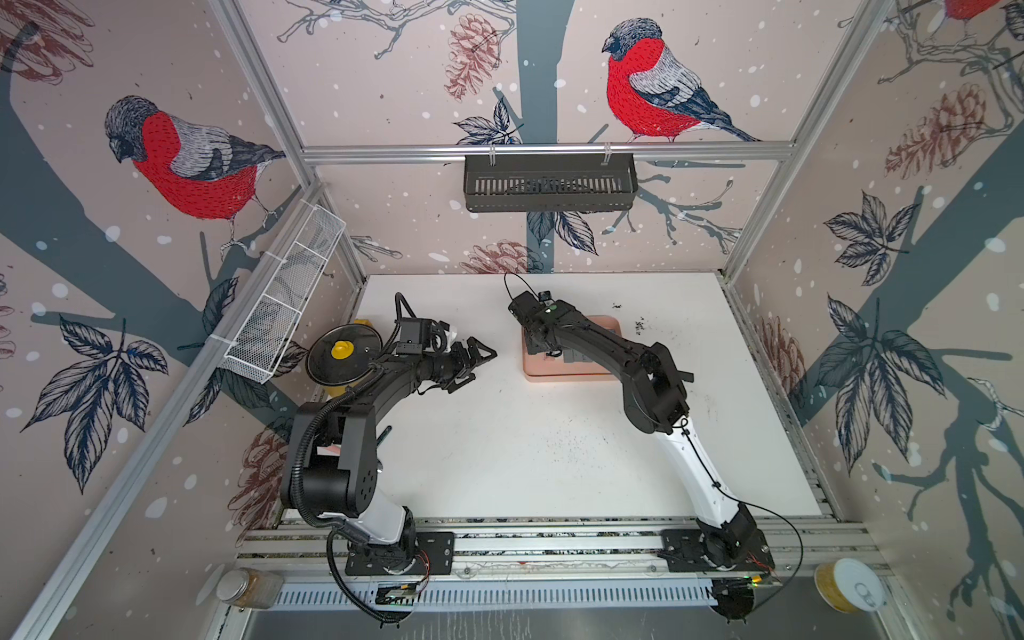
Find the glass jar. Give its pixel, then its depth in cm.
(254, 588), 65.4 cm
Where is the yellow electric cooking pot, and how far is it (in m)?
(340, 356), 0.884 m
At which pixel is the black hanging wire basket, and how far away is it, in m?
(508, 186), 1.076 m
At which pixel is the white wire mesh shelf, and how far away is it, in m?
(259, 347), 0.801 m
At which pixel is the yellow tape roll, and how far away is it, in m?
(846, 585), 0.670 m
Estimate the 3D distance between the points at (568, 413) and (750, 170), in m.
0.776
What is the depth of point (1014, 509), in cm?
52.5
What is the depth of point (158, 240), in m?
0.611
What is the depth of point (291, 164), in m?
0.936
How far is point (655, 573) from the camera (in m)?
0.727
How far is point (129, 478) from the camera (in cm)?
50.6
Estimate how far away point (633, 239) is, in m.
1.186
